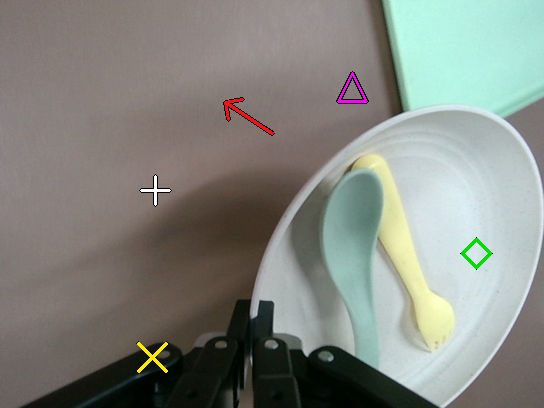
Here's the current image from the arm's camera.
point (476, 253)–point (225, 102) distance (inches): 8
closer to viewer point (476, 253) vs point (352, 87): point (476, 253)
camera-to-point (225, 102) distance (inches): 9
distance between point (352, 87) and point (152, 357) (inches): 10
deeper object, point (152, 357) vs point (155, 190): point (155, 190)
